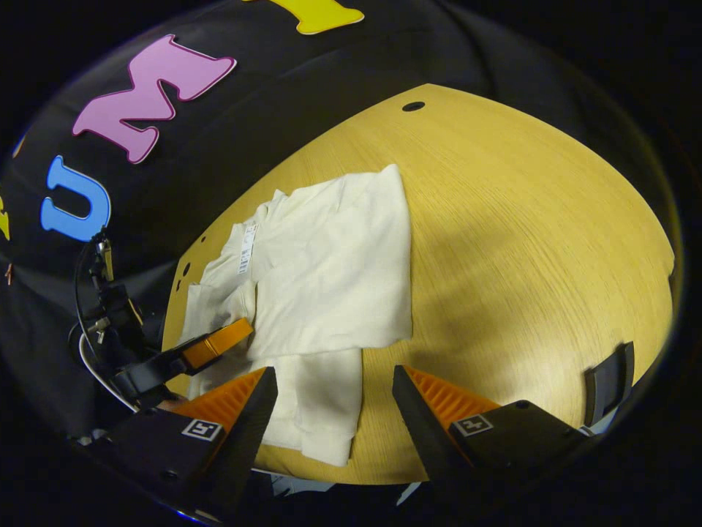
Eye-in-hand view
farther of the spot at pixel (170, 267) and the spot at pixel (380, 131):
the spot at pixel (170, 267)
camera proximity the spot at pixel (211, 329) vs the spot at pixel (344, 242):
the spot at pixel (344, 242)
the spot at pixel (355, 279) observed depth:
233 mm
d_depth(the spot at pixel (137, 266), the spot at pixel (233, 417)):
562 mm
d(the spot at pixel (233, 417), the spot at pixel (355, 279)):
179 mm
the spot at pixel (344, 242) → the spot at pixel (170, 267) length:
872 mm
